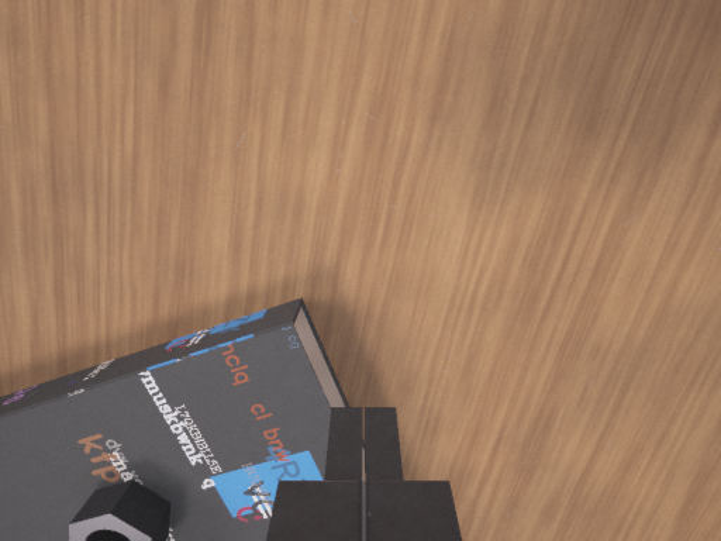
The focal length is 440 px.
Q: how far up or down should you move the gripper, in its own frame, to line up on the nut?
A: Nudge it 8.8cm down.
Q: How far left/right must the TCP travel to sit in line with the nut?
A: Roughly 11.2cm to the left for the nut.
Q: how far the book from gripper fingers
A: Approximately 11.8cm.
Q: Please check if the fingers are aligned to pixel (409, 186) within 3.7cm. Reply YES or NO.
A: NO.
